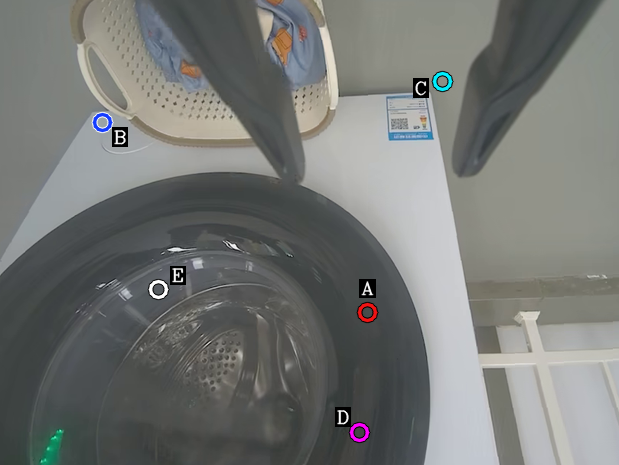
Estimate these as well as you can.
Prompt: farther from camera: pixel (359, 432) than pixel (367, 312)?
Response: no

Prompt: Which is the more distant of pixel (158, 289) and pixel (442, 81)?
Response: pixel (442, 81)

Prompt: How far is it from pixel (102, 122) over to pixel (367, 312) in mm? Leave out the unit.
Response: 548

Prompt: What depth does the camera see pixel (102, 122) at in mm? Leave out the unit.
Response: 664

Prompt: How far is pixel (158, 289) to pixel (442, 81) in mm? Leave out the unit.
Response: 499

